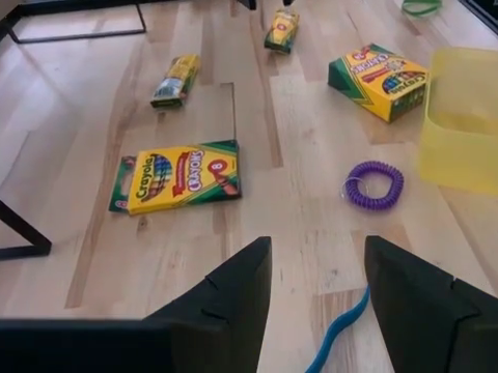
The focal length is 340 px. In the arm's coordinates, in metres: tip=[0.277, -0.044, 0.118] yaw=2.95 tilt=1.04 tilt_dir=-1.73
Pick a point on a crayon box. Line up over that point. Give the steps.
Crayon box: pixel (374, 76)
Where the gripper would land: (317, 354)
Error right in the image: about 0.075 m
Error up in the image: about 0.272 m
Image right, in the arm's axes = (cos(yaw), sin(yaw)) = (cos(2.95), sin(2.95)) = (-0.982, 0.190)
Image up, in the arm's axes = (-sin(yaw), cos(yaw)) = (-0.190, -0.982)
Move = error right * image right + error up * image up = 0.075 * (-0.982, 0.190) + 0.272 * (-0.190, -0.982) = (-0.125, -0.253) m
New position = tip + move = (0.277, -0.044) + (-0.125, -0.253) = (0.152, -0.297) m
Length of the move = sqrt((-0.125)^2 + (-0.253)^2) = 0.282 m
Lined up to begin with (within 0.02 m)? 0.282 >= 0.02, so no
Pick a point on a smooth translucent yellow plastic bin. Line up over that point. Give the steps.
Smooth translucent yellow plastic bin: pixel (493, 86)
Where the gripper would land: (317, 354)
Error right in the image: about 0.188 m
Error up in the image: about 0.237 m
Image right, in the arm's axes = (cos(yaw), sin(yaw)) = (cos(2.95), sin(2.95)) = (-0.982, 0.190)
Image up, in the arm's axes = (-sin(yaw), cos(yaw)) = (-0.190, -0.982)
Move = error right * image right + error up * image up = 0.188 * (-0.982, 0.190) + 0.237 * (-0.190, -0.982) = (-0.230, -0.197) m
New position = tip + move = (0.277, -0.044) + (-0.230, -0.197) = (0.047, -0.241) m
Length of the move = sqrt((-0.230)^2 + (-0.197)^2) = 0.303 m
Lined up to begin with (within 0.02 m)? 0.303 >= 0.02, so no
